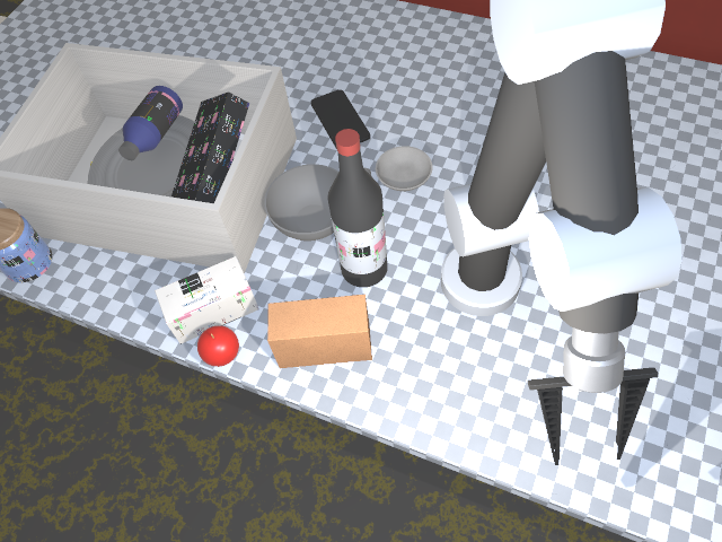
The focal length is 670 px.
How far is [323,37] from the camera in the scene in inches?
54.75

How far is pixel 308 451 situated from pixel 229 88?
3.273ft

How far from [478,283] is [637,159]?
16.15 inches

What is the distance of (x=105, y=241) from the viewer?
1.118m

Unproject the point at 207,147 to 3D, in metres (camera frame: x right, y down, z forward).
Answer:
(-0.235, -0.189, 1.020)

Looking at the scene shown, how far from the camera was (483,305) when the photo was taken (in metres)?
0.992

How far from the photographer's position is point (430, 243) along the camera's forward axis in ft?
3.604

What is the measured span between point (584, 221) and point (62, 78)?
0.975 m

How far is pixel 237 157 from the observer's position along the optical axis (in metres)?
1.002

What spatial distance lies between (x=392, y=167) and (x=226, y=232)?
1.120 ft

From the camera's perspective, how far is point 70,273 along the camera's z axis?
1.120 metres

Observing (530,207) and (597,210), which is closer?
(597,210)

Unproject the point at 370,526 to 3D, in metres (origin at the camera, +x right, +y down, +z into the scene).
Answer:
(0.024, 0.631, 1.648)

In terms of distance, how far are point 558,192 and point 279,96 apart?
65.9 centimetres

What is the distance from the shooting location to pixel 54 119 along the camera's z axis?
116.5 centimetres

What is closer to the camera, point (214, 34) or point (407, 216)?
point (407, 216)

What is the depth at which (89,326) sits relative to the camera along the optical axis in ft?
3.552

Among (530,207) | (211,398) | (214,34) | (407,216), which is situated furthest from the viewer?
(211,398)

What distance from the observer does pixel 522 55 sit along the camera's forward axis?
1.689ft

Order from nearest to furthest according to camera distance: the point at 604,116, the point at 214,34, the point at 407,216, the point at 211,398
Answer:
the point at 604,116 < the point at 407,216 < the point at 214,34 < the point at 211,398

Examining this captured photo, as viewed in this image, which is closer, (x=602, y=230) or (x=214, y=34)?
(x=602, y=230)

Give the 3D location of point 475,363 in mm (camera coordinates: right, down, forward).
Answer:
(168, 135, 981)

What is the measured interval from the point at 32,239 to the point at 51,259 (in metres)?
0.064
